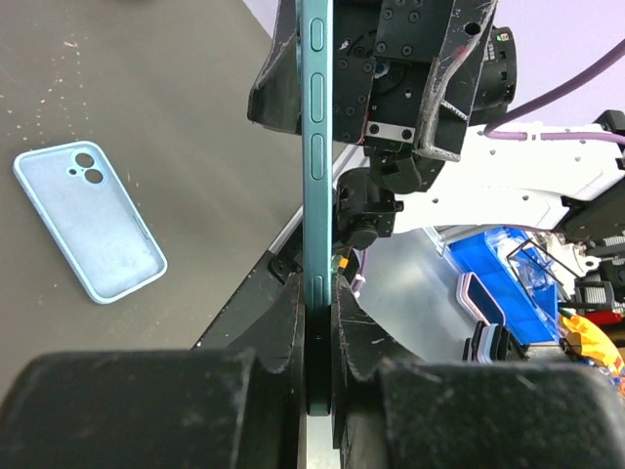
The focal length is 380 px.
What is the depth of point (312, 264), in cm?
10.6
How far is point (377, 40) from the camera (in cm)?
21.7
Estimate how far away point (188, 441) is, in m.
0.030
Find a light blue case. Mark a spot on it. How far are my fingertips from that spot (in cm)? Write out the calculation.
Where the fingertips would meet: at (319, 284), depth ~ 14.9 cm
Light blue case: at (92, 219), depth ~ 35.9 cm
Forward = object depth - fingertip depth = 35.9 - 14.9 = 21.0 cm
Right of the fingertips ~ -21.5 cm
Down from the fingertips ~ -3.4 cm
Straight-line distance = sqrt(forward**2 + right**2 + down**2) = sqrt(21.0**2 + (-21.5)**2 + (-3.4)**2) = 30.2 cm
